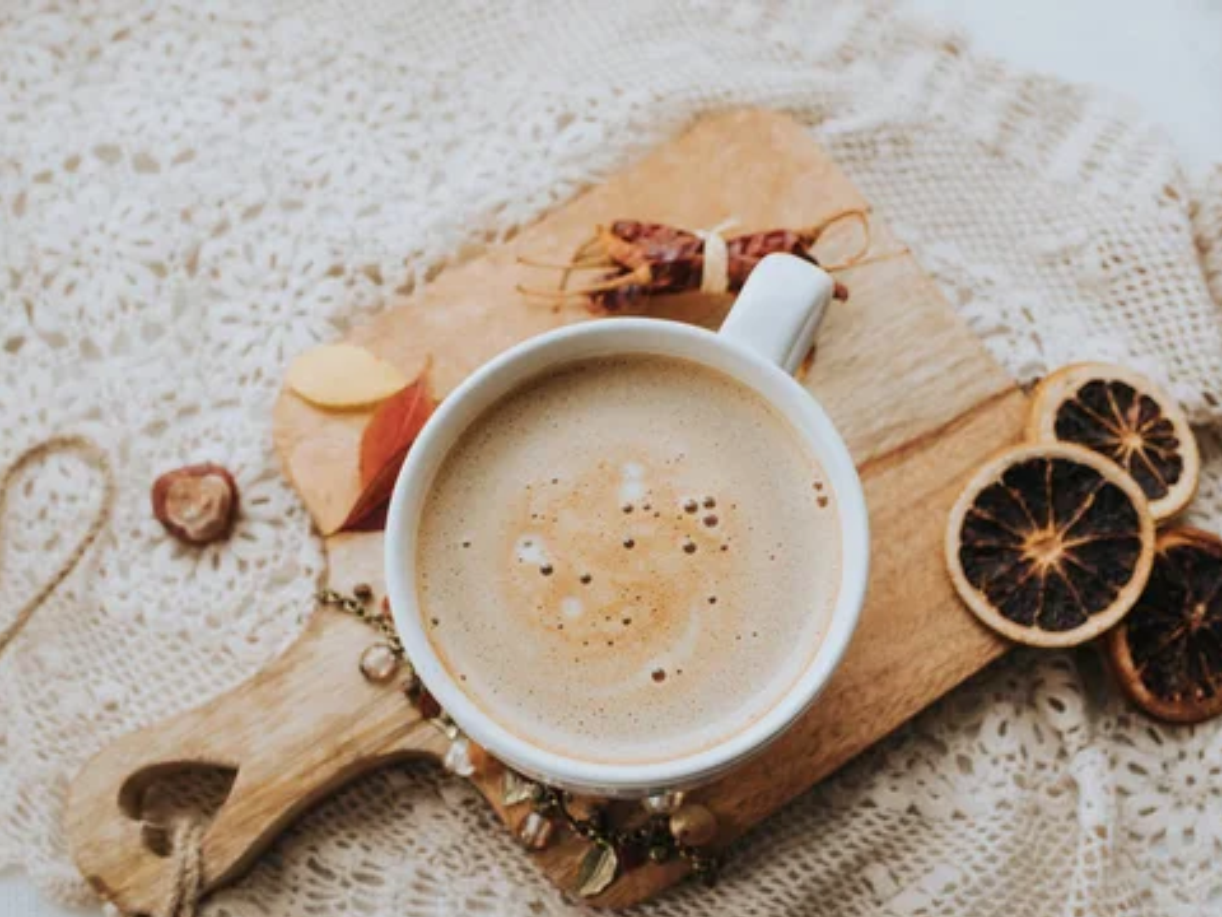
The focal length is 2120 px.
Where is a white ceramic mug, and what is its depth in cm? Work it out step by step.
Position in the image: (749, 362)
Endpoints: (495, 755), (800, 261)
Size in the image = sqrt((800 - 495)**2 + (755 - 261)**2) = 581 px
Physical size ~ 12.8 cm
Depth = focal length * physical size / size in the image = 2120 * 12.8 / 581 = 46.7 cm
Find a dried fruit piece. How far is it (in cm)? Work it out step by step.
Position in the image: (1050, 543)
Endpoints: (948, 566), (1154, 523)
Size in the image = sqrt((1154 - 948)**2 + (566 - 523)**2) = 210 px
Physical size ~ 5.0 cm
Depth = focal length * physical size / size in the image = 2120 * 5.0 / 210 = 50.5 cm
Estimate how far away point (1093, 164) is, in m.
0.56
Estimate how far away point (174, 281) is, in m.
0.55
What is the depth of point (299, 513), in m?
0.53
